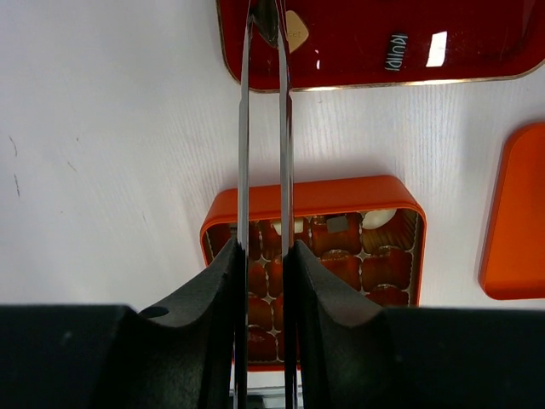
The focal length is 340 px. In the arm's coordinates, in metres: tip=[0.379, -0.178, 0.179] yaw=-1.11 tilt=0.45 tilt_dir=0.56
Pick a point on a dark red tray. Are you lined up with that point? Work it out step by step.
Dark red tray: pixel (495, 37)
Where the gripper would land: (276, 151)
Gap right in the picture ≈ 0.163 m
Gap up in the picture ≈ 0.092 m
Picture right, in the arm's axes = (cos(yaw), sin(yaw)) = (cos(-1.11), sin(-1.11)) = (0.445, -0.896)
Picture up, in the arm's axes = (-sin(yaw), cos(yaw)) = (0.896, 0.445)
Move = gap right × picture right + gap up × picture up = 0.163 × (0.445, -0.896) + 0.092 × (0.896, 0.445) = (0.155, -0.105) m
New position = tip + move = (0.379, -0.178) + (0.155, -0.105) = (0.534, -0.283) m
Distance to move = √(0.155² + (-0.105)²) = 0.187 m
Lined up (within 0.02 m)? 0.187 ≥ 0.02, so no
